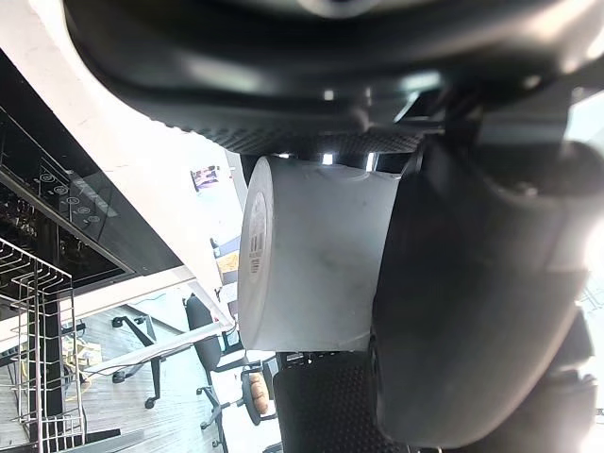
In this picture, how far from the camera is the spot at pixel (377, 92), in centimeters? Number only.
4.9
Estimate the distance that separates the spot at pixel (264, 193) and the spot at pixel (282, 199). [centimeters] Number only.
0.9
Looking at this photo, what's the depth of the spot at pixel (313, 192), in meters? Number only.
0.079
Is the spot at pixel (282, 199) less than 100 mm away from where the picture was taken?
yes
